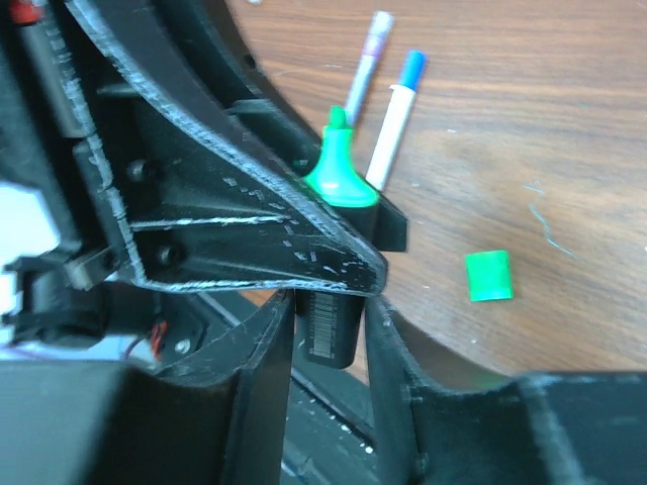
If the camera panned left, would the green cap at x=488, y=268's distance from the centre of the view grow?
Yes.

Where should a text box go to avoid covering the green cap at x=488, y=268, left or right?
Left.

